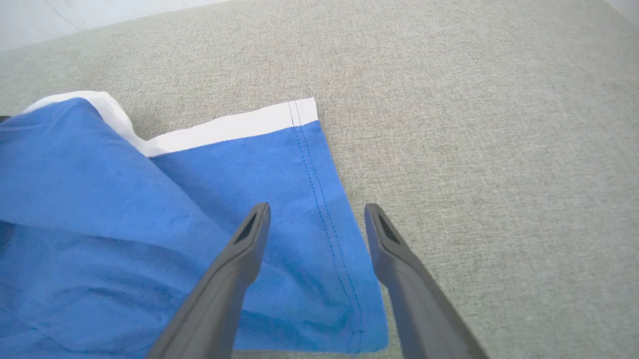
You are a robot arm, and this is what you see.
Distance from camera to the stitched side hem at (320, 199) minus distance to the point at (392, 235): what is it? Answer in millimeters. 63 mm
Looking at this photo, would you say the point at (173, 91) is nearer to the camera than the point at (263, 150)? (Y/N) N
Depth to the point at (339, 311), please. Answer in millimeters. 124 mm
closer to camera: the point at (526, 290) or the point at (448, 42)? the point at (526, 290)
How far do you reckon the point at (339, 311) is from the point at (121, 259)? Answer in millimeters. 113 mm
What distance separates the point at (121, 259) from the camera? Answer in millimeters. 119 mm
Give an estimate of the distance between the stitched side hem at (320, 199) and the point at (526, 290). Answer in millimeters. 124 mm
